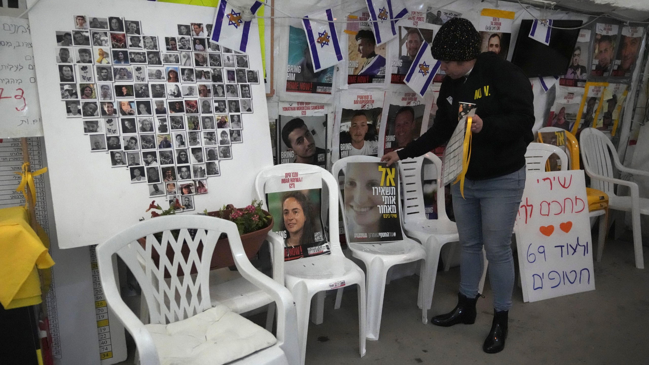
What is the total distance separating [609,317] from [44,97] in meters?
3.32

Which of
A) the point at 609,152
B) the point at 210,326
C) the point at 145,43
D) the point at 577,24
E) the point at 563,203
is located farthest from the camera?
the point at 609,152

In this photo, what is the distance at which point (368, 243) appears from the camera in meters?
2.63

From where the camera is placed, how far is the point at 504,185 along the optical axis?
212 centimetres

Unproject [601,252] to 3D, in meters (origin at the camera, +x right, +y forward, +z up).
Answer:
(2.35, 3.68, -0.59)

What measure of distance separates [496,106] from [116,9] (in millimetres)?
1785

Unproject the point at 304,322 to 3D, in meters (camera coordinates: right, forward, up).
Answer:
(-0.09, 2.03, -0.66)

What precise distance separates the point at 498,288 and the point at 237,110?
1671 millimetres

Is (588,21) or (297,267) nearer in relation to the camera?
(297,267)

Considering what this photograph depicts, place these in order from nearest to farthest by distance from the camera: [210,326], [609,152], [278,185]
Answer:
[210,326] < [278,185] < [609,152]

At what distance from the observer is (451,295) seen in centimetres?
301

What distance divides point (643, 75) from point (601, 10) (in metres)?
1.12

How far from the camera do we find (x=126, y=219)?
195 centimetres

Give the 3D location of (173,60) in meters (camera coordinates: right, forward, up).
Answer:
(-0.72, 2.06, 0.58)

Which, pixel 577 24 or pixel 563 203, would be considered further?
pixel 577 24

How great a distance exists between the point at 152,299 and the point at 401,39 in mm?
2193

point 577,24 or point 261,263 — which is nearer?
point 261,263

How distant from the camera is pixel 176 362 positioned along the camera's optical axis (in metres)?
1.40

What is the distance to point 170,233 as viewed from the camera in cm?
170

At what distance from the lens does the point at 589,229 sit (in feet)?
10.1

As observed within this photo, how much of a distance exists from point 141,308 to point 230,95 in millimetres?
1090

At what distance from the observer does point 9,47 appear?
1.75m

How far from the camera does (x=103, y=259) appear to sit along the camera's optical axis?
1.48m
